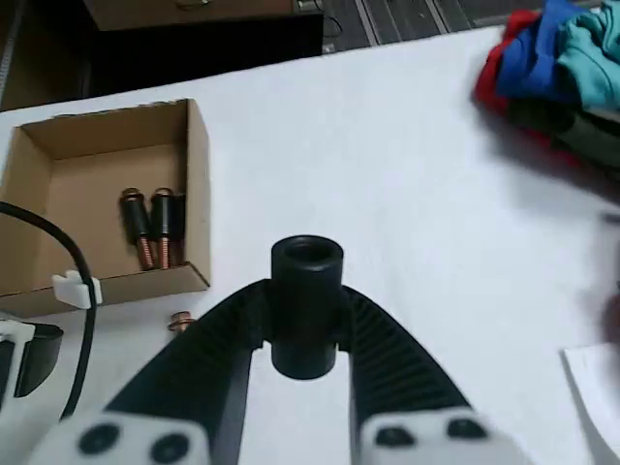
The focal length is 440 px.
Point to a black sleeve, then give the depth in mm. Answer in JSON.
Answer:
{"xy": [305, 292], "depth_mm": 120}

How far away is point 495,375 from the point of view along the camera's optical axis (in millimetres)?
300

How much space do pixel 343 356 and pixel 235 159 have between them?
7.96 inches

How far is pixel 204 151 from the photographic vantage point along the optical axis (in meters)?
0.378

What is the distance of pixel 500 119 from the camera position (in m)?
0.399

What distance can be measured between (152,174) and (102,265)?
9.2cm

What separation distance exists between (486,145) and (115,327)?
0.342 metres

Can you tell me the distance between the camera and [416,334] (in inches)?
12.46

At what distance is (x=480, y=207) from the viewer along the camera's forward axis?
14.15 inches

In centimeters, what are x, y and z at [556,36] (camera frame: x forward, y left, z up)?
(37.4, -20.4, 16.8)

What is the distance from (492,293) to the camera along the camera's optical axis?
32.7 centimetres

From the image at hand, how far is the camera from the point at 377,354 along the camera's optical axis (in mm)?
103

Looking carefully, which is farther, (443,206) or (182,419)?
(443,206)

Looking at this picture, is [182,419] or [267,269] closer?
[182,419]

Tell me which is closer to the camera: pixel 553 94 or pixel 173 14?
pixel 553 94

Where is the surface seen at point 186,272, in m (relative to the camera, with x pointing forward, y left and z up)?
(0.303, 0.092, -0.028)

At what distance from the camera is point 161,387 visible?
8.8 cm

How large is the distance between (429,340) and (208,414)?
0.842 ft
